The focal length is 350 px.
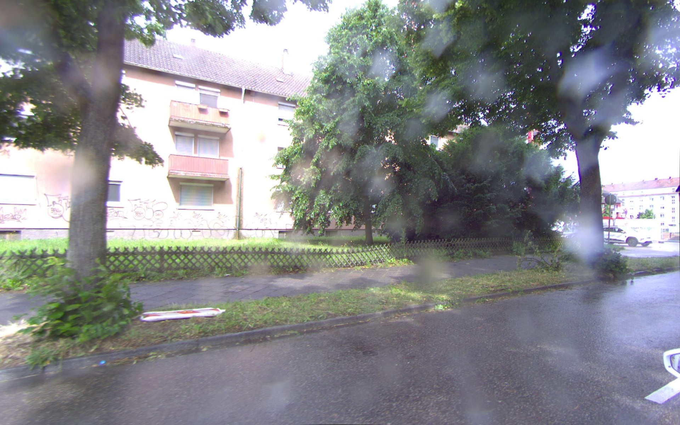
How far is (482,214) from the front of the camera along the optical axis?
1710 cm

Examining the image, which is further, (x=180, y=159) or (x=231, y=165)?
(x=231, y=165)

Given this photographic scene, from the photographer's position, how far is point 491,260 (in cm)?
1203

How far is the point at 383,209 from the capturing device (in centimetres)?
1373

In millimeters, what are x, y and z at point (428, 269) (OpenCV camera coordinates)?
(2412, 1473, 9842)

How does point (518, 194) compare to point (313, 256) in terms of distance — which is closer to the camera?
point (313, 256)

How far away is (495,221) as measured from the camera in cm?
1619

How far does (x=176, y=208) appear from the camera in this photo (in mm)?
19756

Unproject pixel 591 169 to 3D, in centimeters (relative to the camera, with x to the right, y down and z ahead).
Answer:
(756, -133, 1059)

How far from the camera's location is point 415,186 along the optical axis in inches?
602

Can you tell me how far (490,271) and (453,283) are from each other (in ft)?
9.60

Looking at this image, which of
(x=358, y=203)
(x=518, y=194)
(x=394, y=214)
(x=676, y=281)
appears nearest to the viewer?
(x=676, y=281)

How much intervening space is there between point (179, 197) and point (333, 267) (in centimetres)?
1367

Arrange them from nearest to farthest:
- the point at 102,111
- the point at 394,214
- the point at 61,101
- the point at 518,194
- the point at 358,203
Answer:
the point at 102,111, the point at 61,101, the point at 394,214, the point at 358,203, the point at 518,194

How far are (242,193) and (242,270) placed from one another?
538 inches

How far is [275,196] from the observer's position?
723 inches

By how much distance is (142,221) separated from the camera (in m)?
18.9

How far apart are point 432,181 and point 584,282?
9037 millimetres

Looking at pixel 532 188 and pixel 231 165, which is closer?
pixel 532 188

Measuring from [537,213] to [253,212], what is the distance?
16.1 meters

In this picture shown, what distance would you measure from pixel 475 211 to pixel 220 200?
565 inches

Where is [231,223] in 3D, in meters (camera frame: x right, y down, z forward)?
(-6.77, 0.50, 21.31)

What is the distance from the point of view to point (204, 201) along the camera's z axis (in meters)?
20.6
